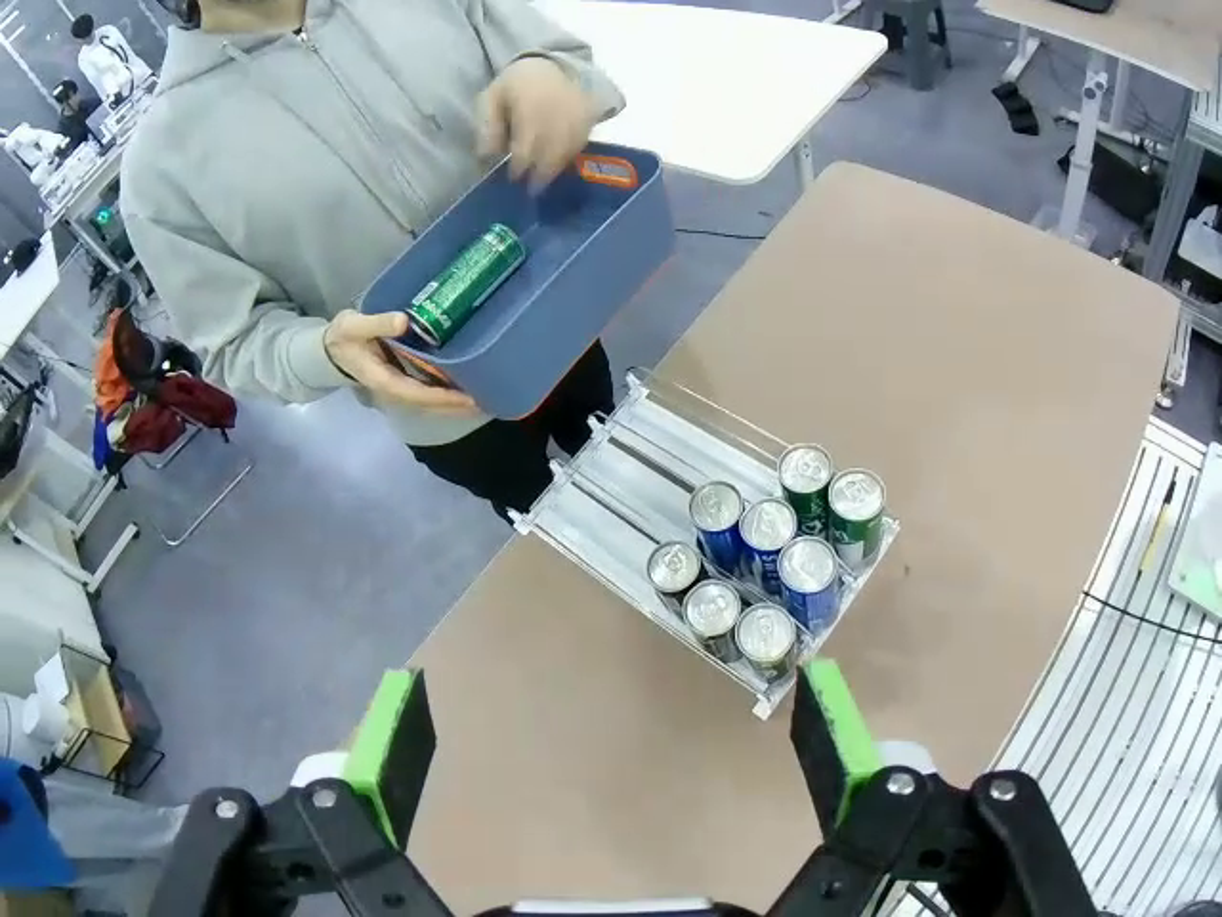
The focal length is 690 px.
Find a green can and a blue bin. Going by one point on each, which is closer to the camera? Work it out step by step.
Green can: pixel (443, 306), depth ≈ 62.4 cm
Blue bin: pixel (596, 249), depth ≈ 54.5 cm
Comparison: 54.5 < 62.4
Closer: blue bin
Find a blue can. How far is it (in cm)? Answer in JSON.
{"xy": [808, 558], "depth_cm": 57.2}
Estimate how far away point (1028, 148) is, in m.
2.10
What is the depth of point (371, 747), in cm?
11.2
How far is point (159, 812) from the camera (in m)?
1.53
